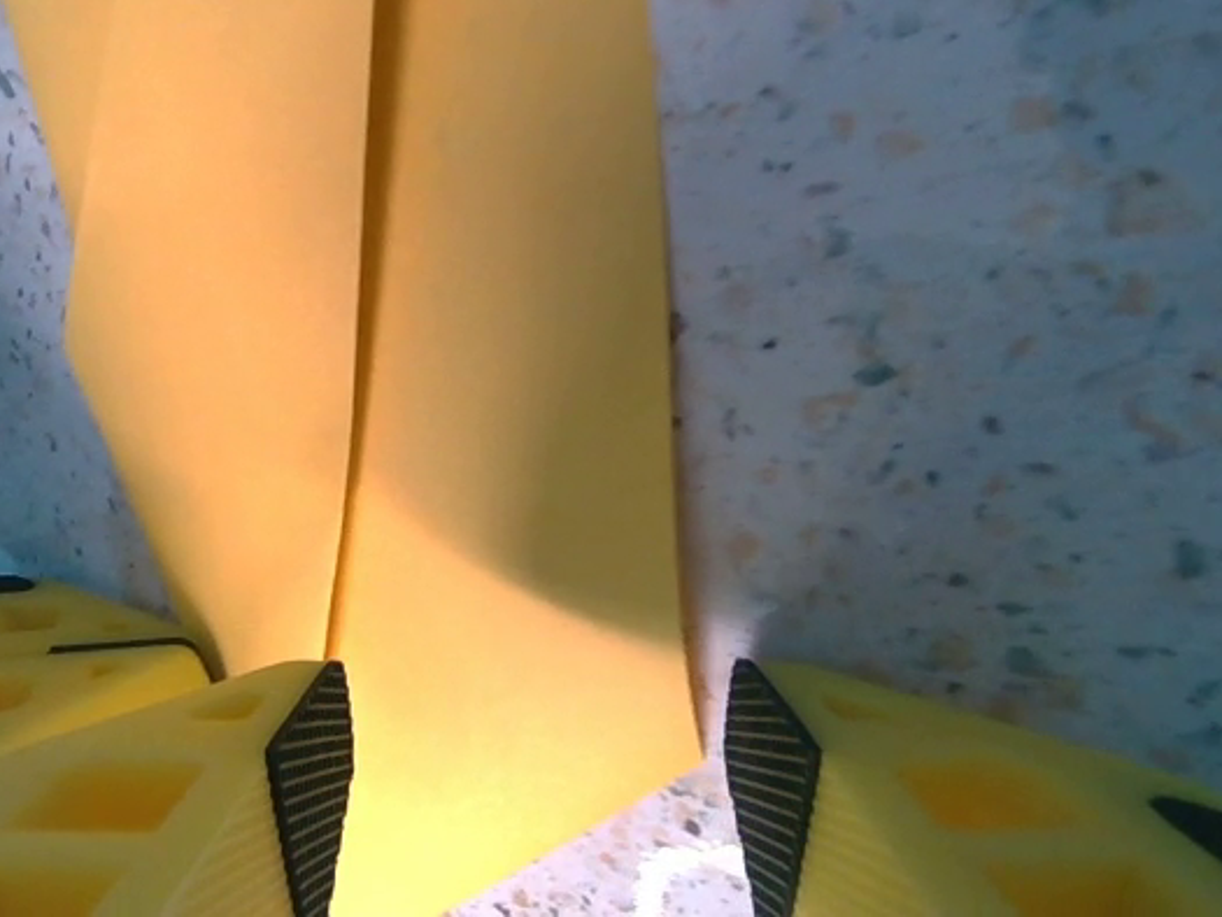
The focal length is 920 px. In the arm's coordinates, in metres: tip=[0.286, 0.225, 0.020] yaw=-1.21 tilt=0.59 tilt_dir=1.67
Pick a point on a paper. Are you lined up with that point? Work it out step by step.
Paper: at (508, 601)
Where the gripper would land: (597, 644)
Gap right in the image ≈ -0.012 m
Gap up in the image ≈ 0.002 m
Image right, in the arm's axes = (cos(yaw), sin(yaw)) = (cos(-1.21), sin(-1.21)) = (0.353, -0.936)
Image up, in the arm's axes = (-sin(yaw), cos(yaw)) = (0.936, 0.353)
Move = gap right × image right + gap up × image up = -0.012 × (0.353, -0.936) + 0.002 × (0.936, 0.353) = (-0.002, 0.012) m
Goal = tip + move = (0.286, 0.225) + (-0.002, 0.012) = (0.284, 0.237) m
Distance to move = √((-0.002)² + 0.012²) = 0.012 m
Lined up (within 0.02 m)? 0.012 < 0.02, so yes
